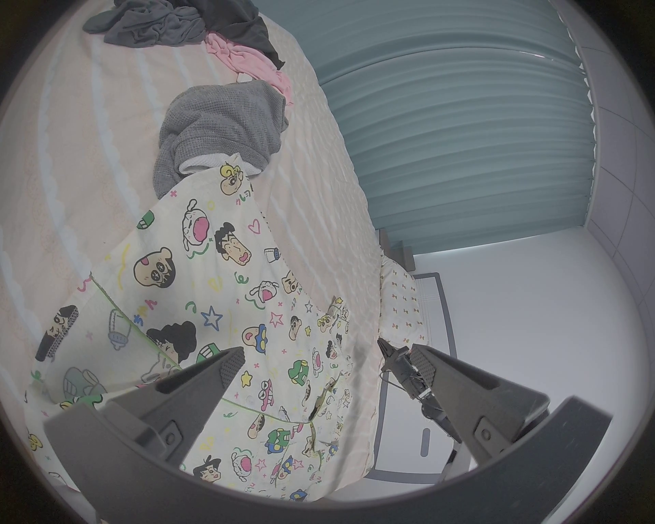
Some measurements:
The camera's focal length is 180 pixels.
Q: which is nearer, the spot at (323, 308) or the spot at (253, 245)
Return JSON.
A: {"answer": "spot at (253, 245)"}
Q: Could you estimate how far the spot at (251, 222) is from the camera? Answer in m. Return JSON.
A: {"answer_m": 0.241}
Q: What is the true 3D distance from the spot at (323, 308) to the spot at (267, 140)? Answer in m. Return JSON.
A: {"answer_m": 0.369}
